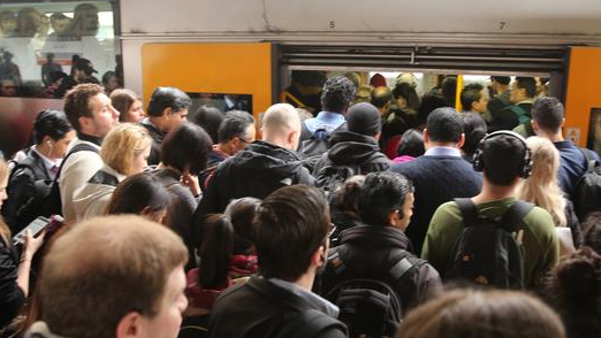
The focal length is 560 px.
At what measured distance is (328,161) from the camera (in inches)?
116

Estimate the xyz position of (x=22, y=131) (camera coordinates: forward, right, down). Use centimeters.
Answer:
(571, -284, -38)

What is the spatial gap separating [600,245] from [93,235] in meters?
1.50

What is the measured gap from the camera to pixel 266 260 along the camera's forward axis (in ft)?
5.02

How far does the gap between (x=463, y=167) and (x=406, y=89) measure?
240 centimetres

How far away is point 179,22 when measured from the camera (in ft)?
15.7

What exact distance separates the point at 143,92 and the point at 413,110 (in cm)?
243

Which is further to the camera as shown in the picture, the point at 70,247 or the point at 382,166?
the point at 382,166

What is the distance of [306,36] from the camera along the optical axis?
14.3 feet

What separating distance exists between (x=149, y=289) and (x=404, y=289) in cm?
97

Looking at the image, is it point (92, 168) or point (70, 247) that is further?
point (92, 168)

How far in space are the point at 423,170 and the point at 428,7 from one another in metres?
1.89

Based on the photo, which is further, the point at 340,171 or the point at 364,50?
the point at 364,50

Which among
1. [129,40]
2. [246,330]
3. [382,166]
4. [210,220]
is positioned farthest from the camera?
[129,40]

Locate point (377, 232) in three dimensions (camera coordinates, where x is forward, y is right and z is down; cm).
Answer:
(185, 25, 21)

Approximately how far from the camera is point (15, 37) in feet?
18.6

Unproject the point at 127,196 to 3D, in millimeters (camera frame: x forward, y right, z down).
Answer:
(2039, -631, 98)

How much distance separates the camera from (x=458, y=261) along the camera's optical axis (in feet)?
6.58

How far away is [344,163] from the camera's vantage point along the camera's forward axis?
9.55 feet

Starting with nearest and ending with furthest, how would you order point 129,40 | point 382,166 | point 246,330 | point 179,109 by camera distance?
1. point 246,330
2. point 382,166
3. point 179,109
4. point 129,40

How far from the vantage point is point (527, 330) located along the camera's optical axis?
77cm

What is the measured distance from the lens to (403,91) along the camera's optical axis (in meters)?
4.86

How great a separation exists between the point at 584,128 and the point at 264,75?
2386mm
